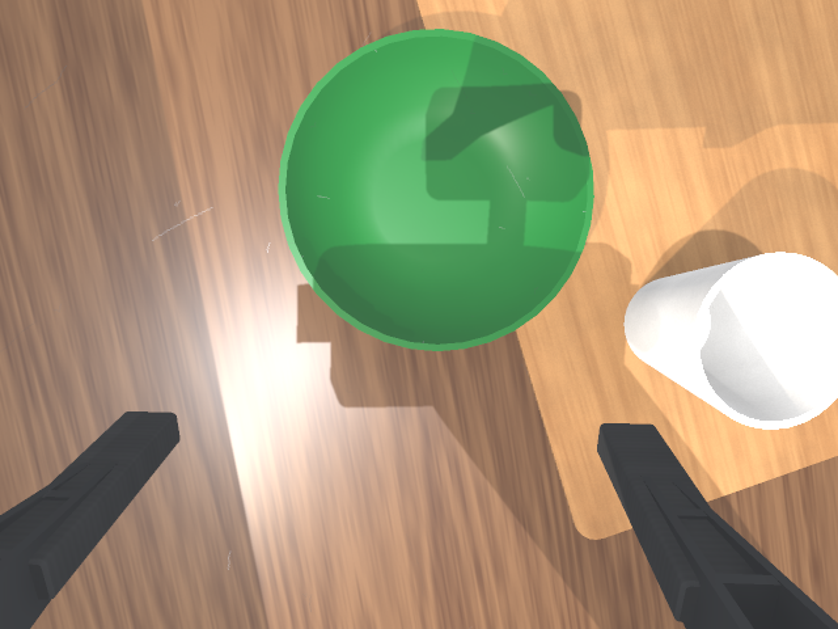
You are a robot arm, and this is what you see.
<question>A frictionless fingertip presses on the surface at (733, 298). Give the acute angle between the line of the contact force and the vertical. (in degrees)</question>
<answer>82 degrees</answer>
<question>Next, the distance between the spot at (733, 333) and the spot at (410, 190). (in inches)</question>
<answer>6.6 inches</answer>
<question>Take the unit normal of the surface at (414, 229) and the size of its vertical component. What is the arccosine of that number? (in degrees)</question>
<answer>0 degrees</answer>
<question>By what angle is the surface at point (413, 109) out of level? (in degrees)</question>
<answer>29 degrees</answer>
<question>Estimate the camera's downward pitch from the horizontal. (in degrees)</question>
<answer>84 degrees</answer>
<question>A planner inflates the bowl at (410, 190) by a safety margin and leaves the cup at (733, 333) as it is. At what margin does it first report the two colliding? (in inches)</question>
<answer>1.5 inches</answer>
